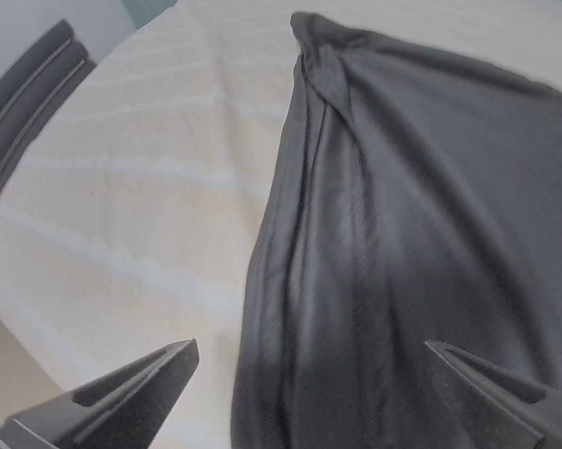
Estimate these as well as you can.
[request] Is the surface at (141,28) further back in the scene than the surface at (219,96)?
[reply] Yes
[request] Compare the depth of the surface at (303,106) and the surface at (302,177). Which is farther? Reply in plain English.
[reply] Measured from the camera, the farther of the surface at (303,106) and the surface at (302,177) is the surface at (303,106).
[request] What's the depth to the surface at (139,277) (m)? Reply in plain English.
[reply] The surface at (139,277) lies at roughly 0.142 meters from the camera.
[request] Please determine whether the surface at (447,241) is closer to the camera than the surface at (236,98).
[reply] Yes
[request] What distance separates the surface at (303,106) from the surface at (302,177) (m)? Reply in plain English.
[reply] Between the surface at (303,106) and the surface at (302,177), the distance is 0.066 meters.
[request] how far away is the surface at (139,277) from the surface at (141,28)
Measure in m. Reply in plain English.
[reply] The segment joining the surface at (141,28) and the surface at (139,277) has a length of 0.583 meters.
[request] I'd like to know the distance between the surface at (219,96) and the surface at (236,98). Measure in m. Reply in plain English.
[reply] Measured in 3D, the distance from the surface at (219,96) to the surface at (236,98) is 0.018 meters.
